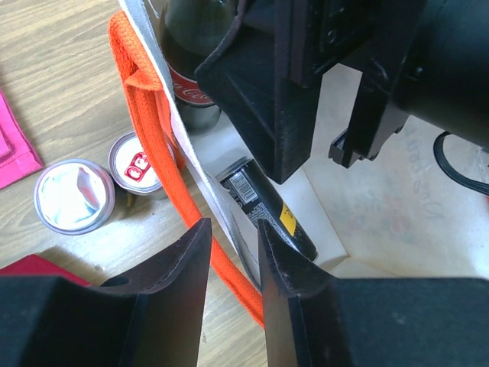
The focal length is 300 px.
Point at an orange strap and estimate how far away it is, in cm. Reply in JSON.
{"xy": [147, 99], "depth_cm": 14.3}
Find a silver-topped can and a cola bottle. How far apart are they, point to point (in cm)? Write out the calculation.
Silver-topped can: at (79, 199), depth ≈ 21.4 cm
Cola bottle: at (194, 26), depth ≈ 17.9 cm
Offset in the image plane ≈ 13.8 cm
Depth offset = 21.4 − 17.9 = 3.5 cm
Total distance = √(offset in the image plane² + depth offset²) = √(13.8² + 3.5²) = 14.2 cm
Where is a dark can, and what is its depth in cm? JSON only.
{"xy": [248, 185], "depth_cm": 33.6}
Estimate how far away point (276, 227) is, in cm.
33.8
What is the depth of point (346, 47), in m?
0.089
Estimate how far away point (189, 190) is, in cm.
37.6
